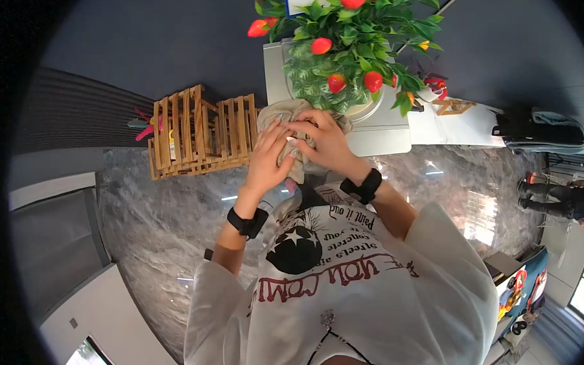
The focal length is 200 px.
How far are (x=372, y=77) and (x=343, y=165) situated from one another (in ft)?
0.610

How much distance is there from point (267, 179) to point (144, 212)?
65.65 inches

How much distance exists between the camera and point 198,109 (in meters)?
0.546

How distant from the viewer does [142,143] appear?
87.6 cm

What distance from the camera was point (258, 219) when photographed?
0.442 m

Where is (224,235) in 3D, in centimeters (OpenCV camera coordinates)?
(-14.2, 10.8, 39.0)

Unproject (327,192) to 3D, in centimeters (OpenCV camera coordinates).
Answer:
(8.3, 2.3, 47.1)

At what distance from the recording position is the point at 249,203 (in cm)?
39.6

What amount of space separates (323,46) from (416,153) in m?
1.445

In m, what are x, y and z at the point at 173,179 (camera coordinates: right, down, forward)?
(-0.879, -0.040, 1.304)

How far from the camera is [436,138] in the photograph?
0.790 meters

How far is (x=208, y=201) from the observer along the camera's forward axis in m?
1.377

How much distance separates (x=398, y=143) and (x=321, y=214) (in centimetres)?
23.9

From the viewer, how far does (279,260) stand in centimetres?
25.8

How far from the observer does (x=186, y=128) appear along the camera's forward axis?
559 mm

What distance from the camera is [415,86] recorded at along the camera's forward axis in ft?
0.618
